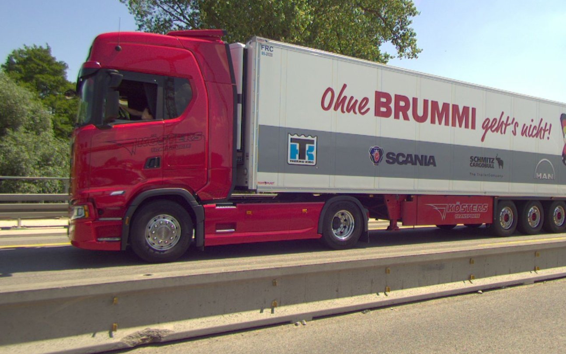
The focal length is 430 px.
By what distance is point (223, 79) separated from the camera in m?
7.97

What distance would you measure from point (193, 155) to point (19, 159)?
4128 centimetres

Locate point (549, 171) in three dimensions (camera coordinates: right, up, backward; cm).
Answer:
(813, 15, -1265)

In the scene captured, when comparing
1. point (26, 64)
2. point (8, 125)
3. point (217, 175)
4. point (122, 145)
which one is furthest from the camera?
point (26, 64)

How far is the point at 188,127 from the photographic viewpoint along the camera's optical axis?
7738 mm

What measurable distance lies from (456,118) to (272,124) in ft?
17.7

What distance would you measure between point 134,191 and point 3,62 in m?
55.5

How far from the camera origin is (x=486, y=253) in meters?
5.97

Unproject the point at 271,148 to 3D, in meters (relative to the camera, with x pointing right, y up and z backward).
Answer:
(-0.22, 0.54, -8.39)

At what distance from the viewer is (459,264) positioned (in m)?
5.69

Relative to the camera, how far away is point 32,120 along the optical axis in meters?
47.5

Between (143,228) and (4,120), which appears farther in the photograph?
(4,120)

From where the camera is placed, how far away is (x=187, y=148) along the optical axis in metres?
7.69

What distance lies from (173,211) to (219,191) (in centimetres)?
89

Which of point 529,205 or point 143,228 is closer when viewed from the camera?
point 143,228

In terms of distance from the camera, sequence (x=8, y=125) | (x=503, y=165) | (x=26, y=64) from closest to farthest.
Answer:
(x=503, y=165) < (x=8, y=125) < (x=26, y=64)

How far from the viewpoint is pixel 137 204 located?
7.39 metres

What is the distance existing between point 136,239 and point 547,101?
1212 cm

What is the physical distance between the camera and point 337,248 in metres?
8.80

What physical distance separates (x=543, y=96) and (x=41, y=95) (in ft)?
175

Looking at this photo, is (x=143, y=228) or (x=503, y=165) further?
(x=503, y=165)

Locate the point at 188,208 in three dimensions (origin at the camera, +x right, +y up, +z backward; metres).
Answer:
(-1.65, -0.52, -7.65)

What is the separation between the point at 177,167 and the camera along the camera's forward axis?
7.63m
